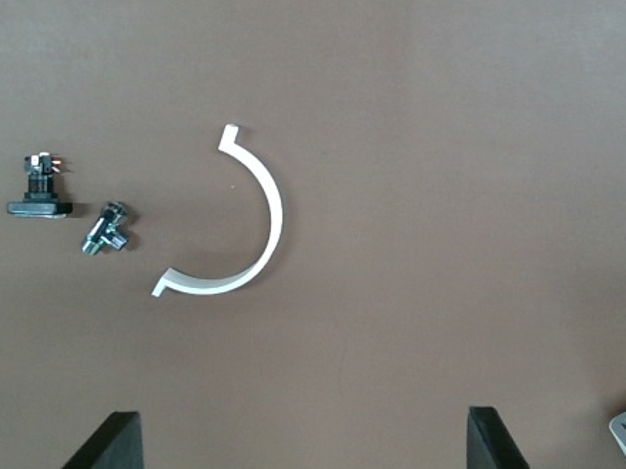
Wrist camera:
> Between the button at pixel column 36, row 193 and the white curved strip at pixel column 275, row 218, how far is it? No need to be exact. Answer in a sentence.
The distance of the white curved strip at pixel column 275, row 218 from the button at pixel column 36, row 193 is about 246 mm.
> Pixel column 90, row 379 or pixel column 545, row 44: which one is farther away from the camera? Answer in a sentence.
Of pixel column 90, row 379 and pixel column 545, row 44, the one farther from the camera is pixel column 90, row 379.
> From this vantage point, how far off is the button at pixel column 36, row 193? No need to be exact. Answer in a sentence.
Seen from the camera, the button at pixel column 36, row 193 lies at a depth of 574 mm.
> Looking at this photo, what's the depth of the white curved strip at pixel column 275, row 218? No need to be exact. Answer in a sentence.
The white curved strip at pixel column 275, row 218 sits 563 mm from the camera.
> Measure the straight-line distance from pixel column 586, row 288 to pixel column 90, row 379. No need to be exact. Reply in plain English.
Straight-line distance, pixel column 586, row 288 to pixel column 90, row 379: 547 mm.
> please estimate depth for pixel column 586, row 288
No need to be exact. Answer in a sentence.
From the viewpoint of this photo, pixel column 586, row 288 is 559 mm away.
> Range to pixel column 63, row 264? No need to be exact. Answer in a sentence.
Seen from the camera, pixel column 63, row 264 lies at a depth of 605 mm.
